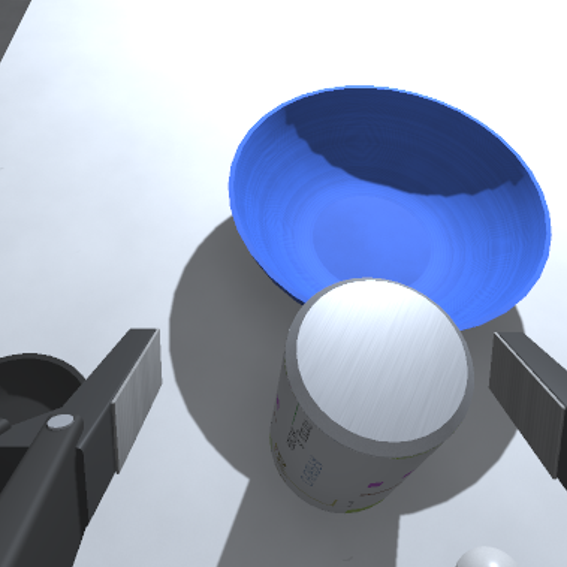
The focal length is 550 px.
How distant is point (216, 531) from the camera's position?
0.281m

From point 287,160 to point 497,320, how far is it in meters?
0.174

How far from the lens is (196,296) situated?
1.141 ft

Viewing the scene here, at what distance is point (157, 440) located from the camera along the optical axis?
30.1 cm

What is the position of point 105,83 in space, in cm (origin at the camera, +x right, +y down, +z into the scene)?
(-14.7, -16.5, 44.6)

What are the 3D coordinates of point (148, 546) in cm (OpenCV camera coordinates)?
(-6.4, 12.4, 27.6)

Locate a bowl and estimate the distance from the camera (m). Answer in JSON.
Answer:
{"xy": [389, 201], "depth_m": 0.397}

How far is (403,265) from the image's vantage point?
368mm

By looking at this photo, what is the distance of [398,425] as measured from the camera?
0.201 meters

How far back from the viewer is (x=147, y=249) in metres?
0.364

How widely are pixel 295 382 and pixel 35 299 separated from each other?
7.99 inches

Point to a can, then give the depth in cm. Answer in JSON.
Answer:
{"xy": [365, 392], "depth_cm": 20.7}

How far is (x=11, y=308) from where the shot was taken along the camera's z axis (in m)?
0.334

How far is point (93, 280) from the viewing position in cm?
34.8

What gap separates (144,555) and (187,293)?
142mm
